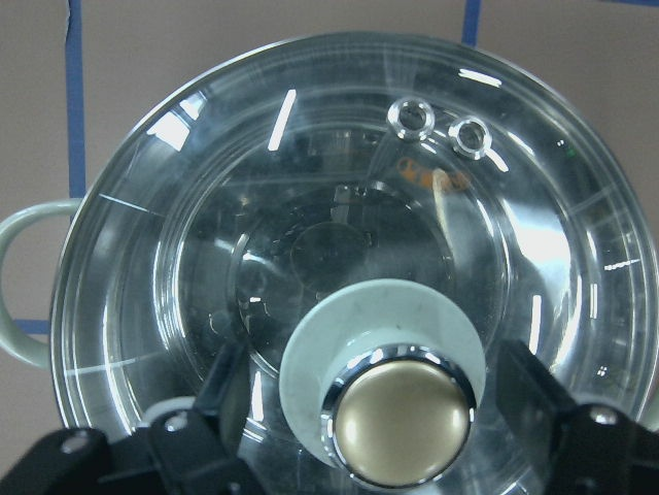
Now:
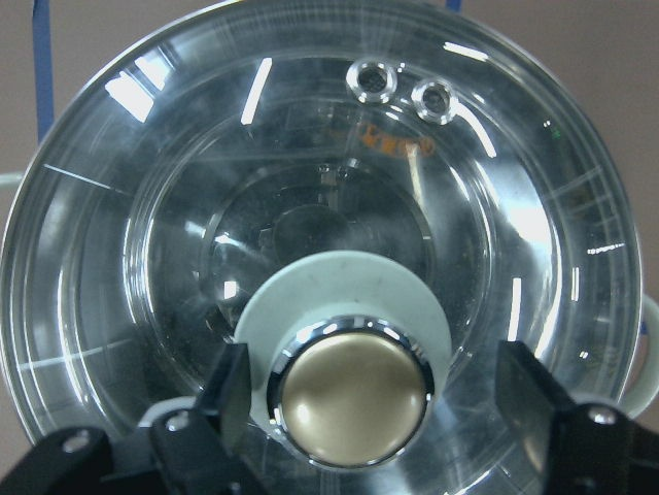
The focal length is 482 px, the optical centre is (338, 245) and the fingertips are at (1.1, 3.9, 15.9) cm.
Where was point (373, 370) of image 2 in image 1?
[420, 395]
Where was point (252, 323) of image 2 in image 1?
[299, 348]
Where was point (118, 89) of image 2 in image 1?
[165, 127]
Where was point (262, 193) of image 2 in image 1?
[287, 214]
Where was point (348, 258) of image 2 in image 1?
[390, 286]
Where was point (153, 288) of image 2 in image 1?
[182, 302]
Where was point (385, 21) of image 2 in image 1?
[407, 58]
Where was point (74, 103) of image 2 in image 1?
[128, 139]
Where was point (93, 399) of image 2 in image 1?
[130, 405]
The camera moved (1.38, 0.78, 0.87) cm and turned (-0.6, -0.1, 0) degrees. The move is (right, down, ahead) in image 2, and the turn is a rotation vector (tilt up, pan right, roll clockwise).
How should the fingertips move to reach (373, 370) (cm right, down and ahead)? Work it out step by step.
Match in image 1: (420, 395)
Lens distortion: small
Corrected for the turn = (420, 395) rotated by (0.6, 0.1, 0) degrees = (421, 390)
Shift in x = 421 - 373 = 48 px
Pixels from centre = 421 - 338 = 83 px
Depth = (focal length × move right - pixels from centre × move ahead) / shift = (482 × 1.38 - 83 × 0.87) / 48 = (665.16 - 72.21) / 48 = 592.95 / 48 = 12.4 cm
Right of the camera = (x - centre x) × depth / focal length = (373 - 338) × 12.4 / 482 = 0.9 cm
Down from the camera = (y - centre y) × depth / focal length = (370 - 245) × 12.4 / 482 = 3.2 cm
Offset = (right, down, depth) - fingertips = (0.9, 3.2, 12.4) - (1.1, 3.9, 15.9) = (-0.2, -0.7, -3.5) cm
Would the fingertips close on that exact spot? maybe
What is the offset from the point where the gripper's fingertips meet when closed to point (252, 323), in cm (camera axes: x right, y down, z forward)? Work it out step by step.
Match in image 1: (299, 348)
Lens distortion: small
Corrected for the turn = (299, 348) rotated by (0.6, 0.1, 0) degrees = (300, 343)
Shift in x = 300 - 252 = 48 px
Pixels from centre = 300 - 338 = -38 px
Depth = (focal length × move right - pixels from centre × move ahead) / shift = (482 × 1.38 - (-38) × 0.87) / 48 = (665.16 - (-33.06)) / 48 = 698.22 / 48 = 14.5 cm
Right of the camera = (x - centre x) × depth / focal length = (252 - 338) × 14.5 / 482 = -2.6 cm
Down from the camera = (y - centre y) × depth / focal length = (323 - 245) × 14.5 / 482 = 2.3 cm
Offset = (right, down, depth) - fingertips = (-2.6, 2.3, 14.5) - (1.1, 3.9, 15.9) = (-3.7, -1.6, -1.4) cm
Would the fingertips close on that exact spot? no
